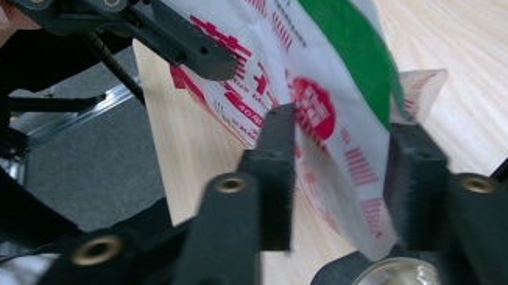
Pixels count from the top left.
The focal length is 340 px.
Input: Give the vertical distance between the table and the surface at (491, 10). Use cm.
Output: ~0.0 cm
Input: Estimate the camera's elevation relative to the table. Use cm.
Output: ~24.6 cm
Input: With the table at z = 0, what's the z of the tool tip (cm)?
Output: ~14.9 cm
